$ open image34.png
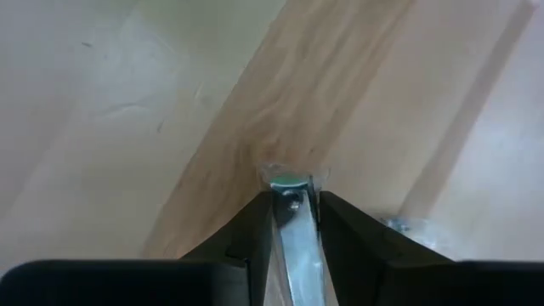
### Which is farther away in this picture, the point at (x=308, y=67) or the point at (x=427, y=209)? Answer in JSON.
{"estimate": "point at (x=427, y=209)"}

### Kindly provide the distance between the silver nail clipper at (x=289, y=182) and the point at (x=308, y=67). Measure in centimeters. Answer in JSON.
{"estimate_cm": 4.9}

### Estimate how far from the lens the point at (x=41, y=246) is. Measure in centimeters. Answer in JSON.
{"estimate_cm": 9.9}

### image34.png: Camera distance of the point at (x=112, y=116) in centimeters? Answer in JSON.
{"estimate_cm": 9.9}

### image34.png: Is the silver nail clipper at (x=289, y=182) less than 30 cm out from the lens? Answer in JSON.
{"estimate": true}

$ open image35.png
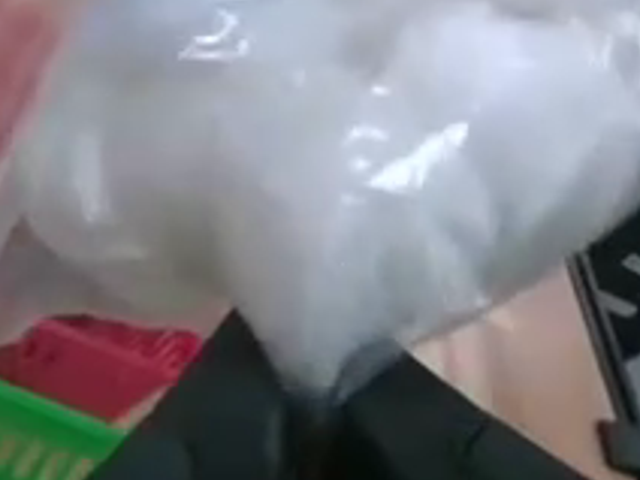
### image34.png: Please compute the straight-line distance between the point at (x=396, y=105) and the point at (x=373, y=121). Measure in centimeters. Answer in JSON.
{"estimate_cm": 1.4}

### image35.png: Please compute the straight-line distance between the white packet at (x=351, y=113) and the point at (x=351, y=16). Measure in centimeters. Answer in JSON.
{"estimate_cm": 1.2}

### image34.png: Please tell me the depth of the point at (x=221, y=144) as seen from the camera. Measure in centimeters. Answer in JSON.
{"estimate_cm": 11.0}

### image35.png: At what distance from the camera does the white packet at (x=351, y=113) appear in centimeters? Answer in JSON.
{"estimate_cm": 9.3}

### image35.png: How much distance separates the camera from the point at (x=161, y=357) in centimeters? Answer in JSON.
{"estimate_cm": 31.7}

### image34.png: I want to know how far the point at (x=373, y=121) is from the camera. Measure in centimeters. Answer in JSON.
{"estimate_cm": 12.5}

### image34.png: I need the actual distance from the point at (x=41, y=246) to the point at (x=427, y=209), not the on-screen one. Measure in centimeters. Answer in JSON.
{"estimate_cm": 16.6}

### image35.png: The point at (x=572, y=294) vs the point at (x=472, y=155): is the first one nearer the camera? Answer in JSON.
{"estimate": false}

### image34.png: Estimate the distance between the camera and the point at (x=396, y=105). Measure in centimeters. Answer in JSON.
{"estimate_cm": 12.7}

